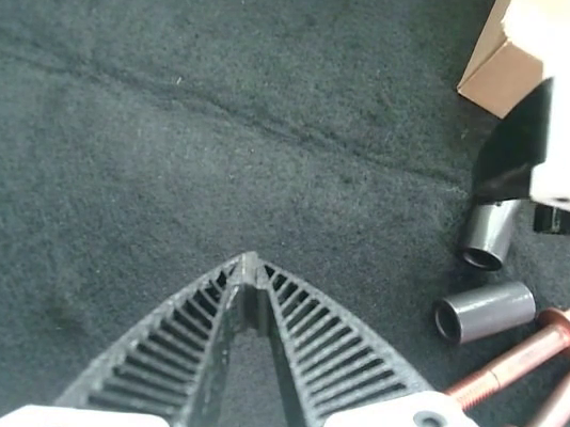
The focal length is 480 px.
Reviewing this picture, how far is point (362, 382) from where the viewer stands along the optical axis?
0.087 metres

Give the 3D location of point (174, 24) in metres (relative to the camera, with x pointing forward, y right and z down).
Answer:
(0.190, -0.043, -0.074)

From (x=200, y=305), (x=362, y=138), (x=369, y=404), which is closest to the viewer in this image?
(x=369, y=404)

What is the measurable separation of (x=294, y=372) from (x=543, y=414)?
0.127 m

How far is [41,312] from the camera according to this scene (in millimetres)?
146

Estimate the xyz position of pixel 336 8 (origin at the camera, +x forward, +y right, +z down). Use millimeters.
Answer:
(214, 23, -92)

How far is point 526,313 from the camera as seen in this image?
0.577ft

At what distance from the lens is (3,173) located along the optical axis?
15.6 cm

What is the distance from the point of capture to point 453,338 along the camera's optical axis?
0.173 metres

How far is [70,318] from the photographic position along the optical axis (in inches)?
5.81

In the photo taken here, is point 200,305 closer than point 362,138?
Yes

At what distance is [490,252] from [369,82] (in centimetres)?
8.5

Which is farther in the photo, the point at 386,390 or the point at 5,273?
the point at 5,273

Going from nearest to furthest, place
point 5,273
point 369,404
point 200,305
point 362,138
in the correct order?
point 369,404 → point 200,305 → point 5,273 → point 362,138

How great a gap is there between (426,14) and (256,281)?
172 mm

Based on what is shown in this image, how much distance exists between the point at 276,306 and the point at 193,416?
0.033 metres

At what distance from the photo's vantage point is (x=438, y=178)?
0.198 meters

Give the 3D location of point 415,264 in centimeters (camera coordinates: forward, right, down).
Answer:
(18.2, 4.9, 1.9)

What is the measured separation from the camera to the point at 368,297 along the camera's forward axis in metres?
0.173

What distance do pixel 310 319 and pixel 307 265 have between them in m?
0.067

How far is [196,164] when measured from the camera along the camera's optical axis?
173 millimetres

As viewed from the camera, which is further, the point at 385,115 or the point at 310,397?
the point at 385,115

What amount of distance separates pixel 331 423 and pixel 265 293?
0.043 m
